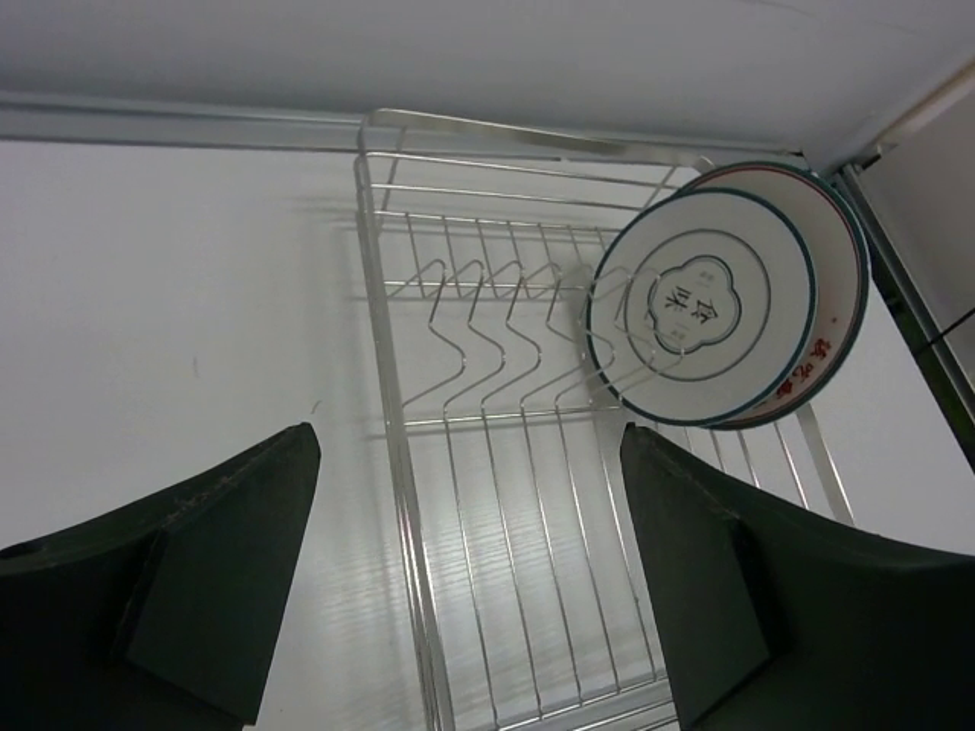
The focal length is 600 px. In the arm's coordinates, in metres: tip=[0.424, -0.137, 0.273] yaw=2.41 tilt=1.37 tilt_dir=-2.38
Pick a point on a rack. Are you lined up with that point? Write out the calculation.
Rack: at (485, 244)
Going straight down, the gripper lands at: (321, 583)
Gap right in the image ≈ 0.104 m
Gap up in the image ≈ 0.284 m
Image right, in the arm's axes = (cos(yaw), sin(yaw)) = (cos(2.41), sin(2.41)) = (-0.744, 0.668)
Image up, in the arm's axes = (-sin(yaw), cos(yaw)) = (-0.668, -0.744)
Move = gap right × image right + gap up × image up = 0.104 × (-0.744, 0.668) + 0.284 × (-0.668, -0.744) = (-0.267, -0.142) m
New position = tip + move = (0.424, -0.137) + (-0.267, -0.142) = (0.157, -0.279) m
Length of the move = √((-0.267)² + (-0.142)²) = 0.302 m
Lined up (within 0.02 m)? 0.302 ≥ 0.02, so no
